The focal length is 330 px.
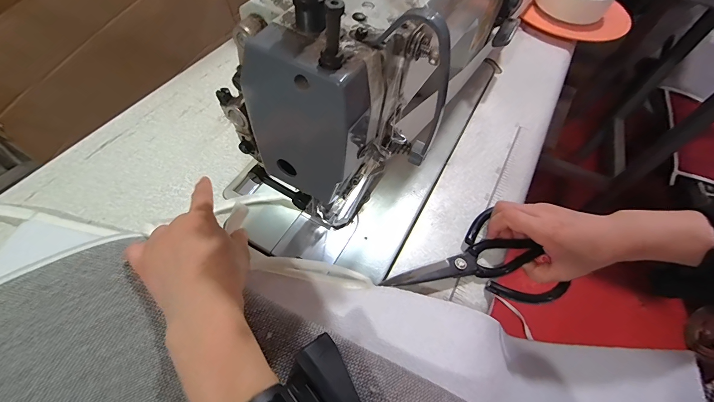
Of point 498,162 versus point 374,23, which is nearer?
point 374,23

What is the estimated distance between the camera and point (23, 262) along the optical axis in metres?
0.296

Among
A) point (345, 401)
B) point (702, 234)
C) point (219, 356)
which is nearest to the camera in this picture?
point (219, 356)

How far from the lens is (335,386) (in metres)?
0.230

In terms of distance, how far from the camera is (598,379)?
0.385 meters

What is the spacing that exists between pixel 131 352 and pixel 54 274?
10.4 centimetres

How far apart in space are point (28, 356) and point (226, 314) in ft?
0.523

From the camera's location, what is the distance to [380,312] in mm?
307

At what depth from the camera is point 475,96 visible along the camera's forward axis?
516 mm

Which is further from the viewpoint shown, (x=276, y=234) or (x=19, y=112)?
(x=19, y=112)

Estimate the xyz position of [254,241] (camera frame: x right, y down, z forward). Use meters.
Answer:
(-0.108, 0.042, 0.352)

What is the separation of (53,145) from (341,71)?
0.736m

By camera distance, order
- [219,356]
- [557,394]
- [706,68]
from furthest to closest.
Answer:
[706,68] > [557,394] > [219,356]

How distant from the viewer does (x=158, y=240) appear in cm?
27.4

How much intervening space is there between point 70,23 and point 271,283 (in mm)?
704

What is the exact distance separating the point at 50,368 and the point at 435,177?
0.398 m

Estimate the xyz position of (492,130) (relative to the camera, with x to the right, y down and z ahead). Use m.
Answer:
(0.196, -0.101, 0.480)

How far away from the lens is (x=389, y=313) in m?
0.306

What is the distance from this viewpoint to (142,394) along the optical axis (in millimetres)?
240

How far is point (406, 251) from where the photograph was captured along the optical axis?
1.198 ft

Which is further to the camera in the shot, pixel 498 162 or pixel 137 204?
pixel 498 162

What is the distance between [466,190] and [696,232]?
21.0cm

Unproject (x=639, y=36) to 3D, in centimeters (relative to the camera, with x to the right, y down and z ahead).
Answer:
(123.8, -71.7, 145.8)
